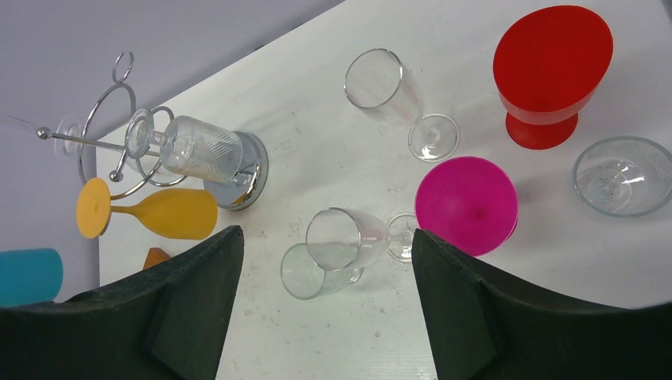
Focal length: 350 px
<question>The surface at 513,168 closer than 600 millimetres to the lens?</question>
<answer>Yep</answer>
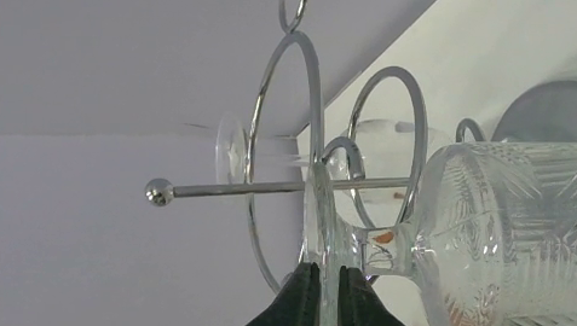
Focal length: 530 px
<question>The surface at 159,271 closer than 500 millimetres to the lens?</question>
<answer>Nope</answer>
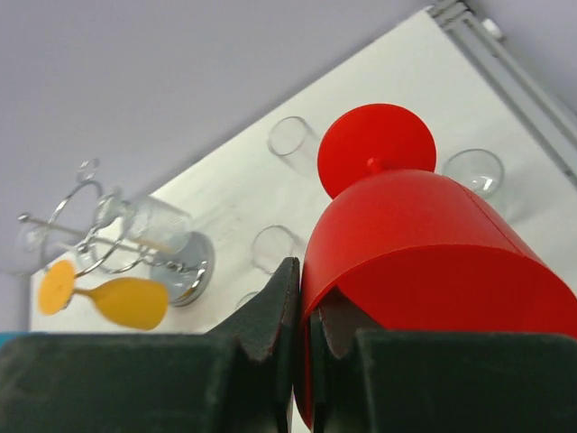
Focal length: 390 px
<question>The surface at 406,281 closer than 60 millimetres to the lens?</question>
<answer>Nope</answer>
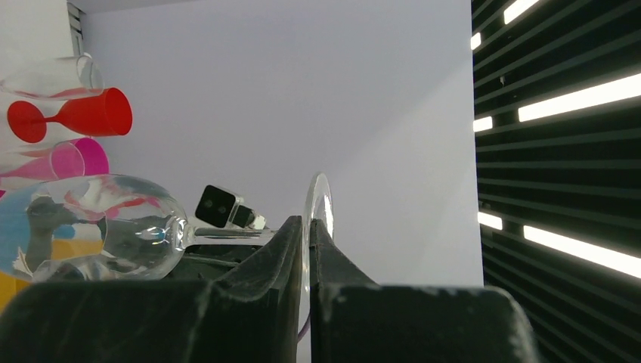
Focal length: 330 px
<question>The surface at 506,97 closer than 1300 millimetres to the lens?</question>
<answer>Nope</answer>
